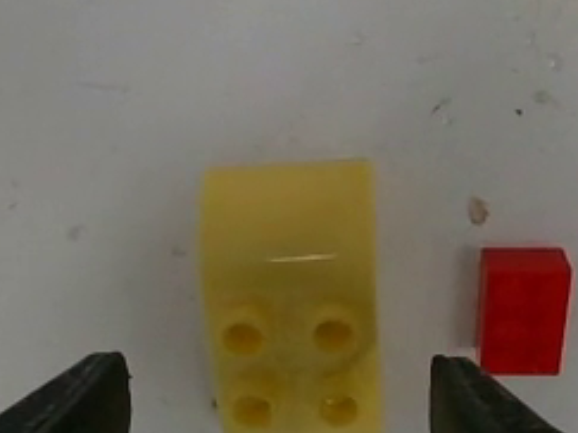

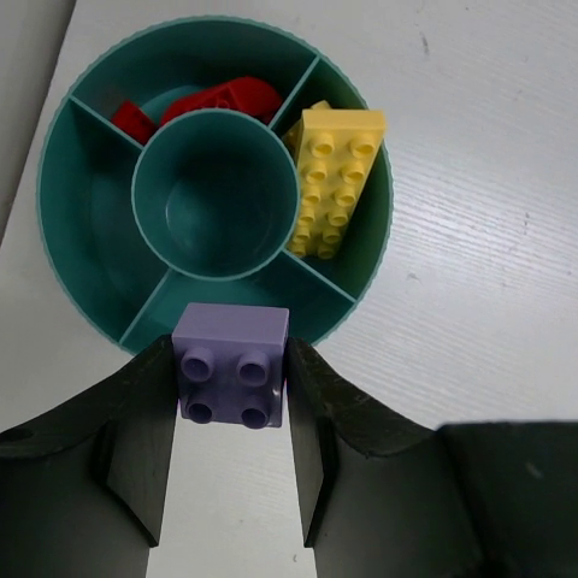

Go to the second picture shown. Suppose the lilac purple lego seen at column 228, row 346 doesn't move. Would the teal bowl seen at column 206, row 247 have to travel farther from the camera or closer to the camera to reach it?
closer
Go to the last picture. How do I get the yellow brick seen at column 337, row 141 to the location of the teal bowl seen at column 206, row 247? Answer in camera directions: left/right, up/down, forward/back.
left 0.058m, then down 0.032m, then forward 0.084m
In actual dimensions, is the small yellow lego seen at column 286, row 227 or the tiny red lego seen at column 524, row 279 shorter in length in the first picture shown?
the tiny red lego
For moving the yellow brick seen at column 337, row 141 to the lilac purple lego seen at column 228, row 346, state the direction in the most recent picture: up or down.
down
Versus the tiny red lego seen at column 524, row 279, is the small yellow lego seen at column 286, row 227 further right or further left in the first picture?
left
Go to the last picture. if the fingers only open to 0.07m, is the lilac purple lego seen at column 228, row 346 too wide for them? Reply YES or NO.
NO
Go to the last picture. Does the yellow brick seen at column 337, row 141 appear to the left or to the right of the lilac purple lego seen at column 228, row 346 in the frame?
right
